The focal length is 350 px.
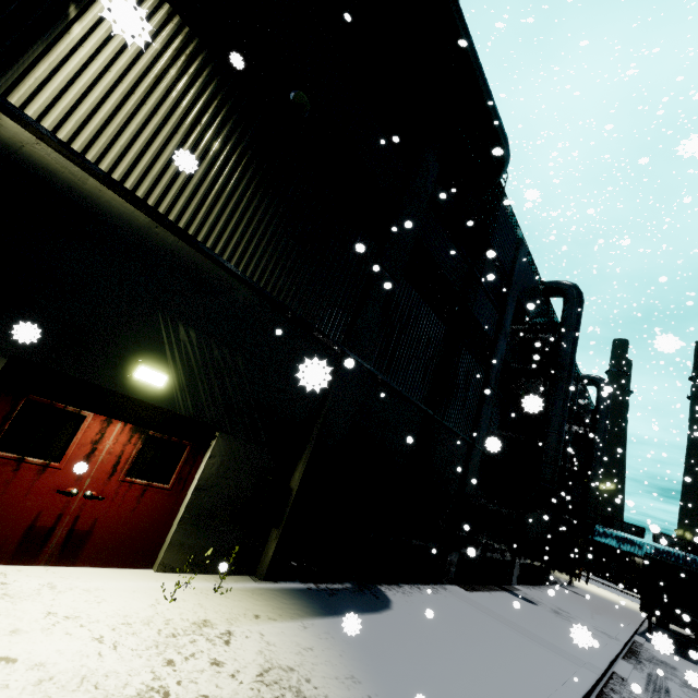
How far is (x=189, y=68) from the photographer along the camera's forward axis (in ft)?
18.2

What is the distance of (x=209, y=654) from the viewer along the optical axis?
4078 millimetres

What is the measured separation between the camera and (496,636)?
28.3 feet

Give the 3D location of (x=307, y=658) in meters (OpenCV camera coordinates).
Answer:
(-0.57, 4.20, 4.75)

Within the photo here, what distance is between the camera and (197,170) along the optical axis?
18.8 feet

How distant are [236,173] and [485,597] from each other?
1516 cm

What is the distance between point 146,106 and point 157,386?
4157mm

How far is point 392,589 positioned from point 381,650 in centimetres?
384

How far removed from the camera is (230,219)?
243 inches

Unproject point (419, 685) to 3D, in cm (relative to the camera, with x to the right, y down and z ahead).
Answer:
(103, 494, 512)

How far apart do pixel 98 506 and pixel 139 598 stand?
4.50ft

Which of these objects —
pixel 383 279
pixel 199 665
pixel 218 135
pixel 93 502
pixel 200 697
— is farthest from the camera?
pixel 383 279

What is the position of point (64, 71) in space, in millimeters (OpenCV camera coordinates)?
(-3638, -3554, 4469)

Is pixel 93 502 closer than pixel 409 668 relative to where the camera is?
Yes

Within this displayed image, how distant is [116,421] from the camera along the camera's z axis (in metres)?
5.12

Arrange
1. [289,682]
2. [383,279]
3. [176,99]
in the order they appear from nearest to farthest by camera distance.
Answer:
1. [289,682]
2. [176,99]
3. [383,279]

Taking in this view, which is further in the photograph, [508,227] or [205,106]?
[508,227]

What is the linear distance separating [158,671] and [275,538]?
3.43m

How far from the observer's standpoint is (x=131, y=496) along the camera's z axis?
531 centimetres

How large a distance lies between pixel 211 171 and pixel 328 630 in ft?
25.9

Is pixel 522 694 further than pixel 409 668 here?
Yes

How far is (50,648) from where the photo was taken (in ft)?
11.0

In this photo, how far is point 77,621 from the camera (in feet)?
12.6
